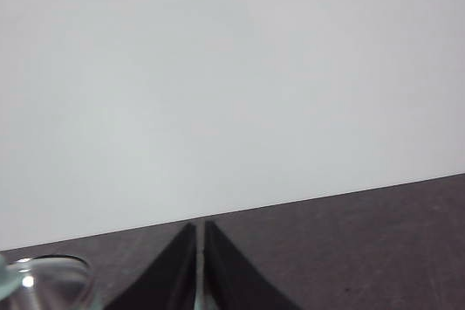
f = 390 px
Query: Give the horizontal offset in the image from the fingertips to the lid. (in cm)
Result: 14.9 cm to the left to line up with the lid.
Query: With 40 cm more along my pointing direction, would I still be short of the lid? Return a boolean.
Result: False
